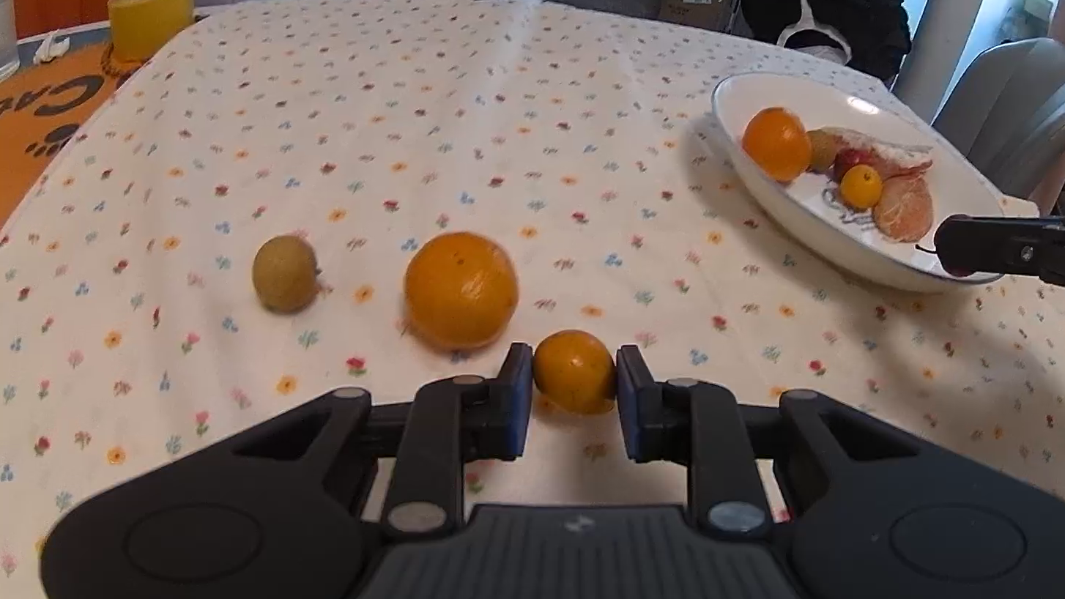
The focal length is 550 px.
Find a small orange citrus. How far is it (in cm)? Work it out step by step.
Position in the image: (573, 371)
Opposite edges: (574, 329), (574, 415)
Apparent size = 415 − 329 = 86 px
Physical size ≈ 2.4 cm
Depth = focal length × physical size ÷ apparent size = 550 × 2.4 ÷ 86 = 15.3 cm
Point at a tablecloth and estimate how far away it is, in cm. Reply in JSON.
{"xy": [436, 120], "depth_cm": 29.7}
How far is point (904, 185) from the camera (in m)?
0.300
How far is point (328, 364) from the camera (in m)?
0.167
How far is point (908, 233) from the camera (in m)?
0.277
